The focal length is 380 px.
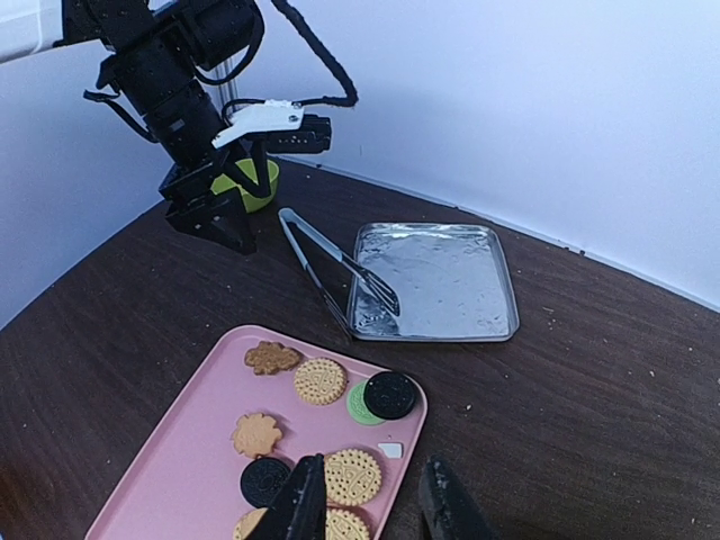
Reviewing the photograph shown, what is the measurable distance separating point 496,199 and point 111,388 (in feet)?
1.857

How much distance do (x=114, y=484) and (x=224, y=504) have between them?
11.8 cm

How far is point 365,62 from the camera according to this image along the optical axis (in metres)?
0.520

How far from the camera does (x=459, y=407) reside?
1.077 ft

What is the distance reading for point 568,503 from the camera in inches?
9.80

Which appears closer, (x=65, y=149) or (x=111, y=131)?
(x=65, y=149)

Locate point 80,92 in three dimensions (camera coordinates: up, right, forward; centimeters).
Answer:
(27.4, -44.8, 43.9)

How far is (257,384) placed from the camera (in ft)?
1.138

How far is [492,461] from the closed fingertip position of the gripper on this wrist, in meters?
0.250

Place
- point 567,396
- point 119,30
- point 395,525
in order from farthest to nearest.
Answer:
point 567,396, point 395,525, point 119,30

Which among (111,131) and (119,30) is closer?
(119,30)

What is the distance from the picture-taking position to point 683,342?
355 millimetres

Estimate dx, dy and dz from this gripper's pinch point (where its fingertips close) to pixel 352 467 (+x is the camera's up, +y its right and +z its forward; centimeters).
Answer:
(-10.2, -1.2, 17.9)

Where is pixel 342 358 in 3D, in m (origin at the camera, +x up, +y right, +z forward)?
(-0.087, -0.022, 0.359)

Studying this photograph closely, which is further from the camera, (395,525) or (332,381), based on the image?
(332,381)

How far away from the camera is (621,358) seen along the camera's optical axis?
0.351 meters

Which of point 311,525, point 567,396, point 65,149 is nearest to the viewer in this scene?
point 311,525

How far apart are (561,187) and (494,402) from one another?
12.40 inches

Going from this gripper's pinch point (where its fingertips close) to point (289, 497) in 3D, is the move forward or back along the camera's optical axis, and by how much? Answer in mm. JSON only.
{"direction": "back", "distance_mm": 22}

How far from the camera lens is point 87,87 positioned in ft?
1.460

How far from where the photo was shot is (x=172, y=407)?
1.033 ft

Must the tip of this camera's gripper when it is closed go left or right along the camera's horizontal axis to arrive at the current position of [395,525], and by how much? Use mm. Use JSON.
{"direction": "right", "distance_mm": 22}

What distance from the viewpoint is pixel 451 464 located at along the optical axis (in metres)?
0.289

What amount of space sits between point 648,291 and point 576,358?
18.3 cm

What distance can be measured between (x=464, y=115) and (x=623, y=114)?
22.0 cm

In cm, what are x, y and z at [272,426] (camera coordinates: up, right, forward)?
(-13.8, -8.0, 30.4)

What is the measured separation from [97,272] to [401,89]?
0.528 metres
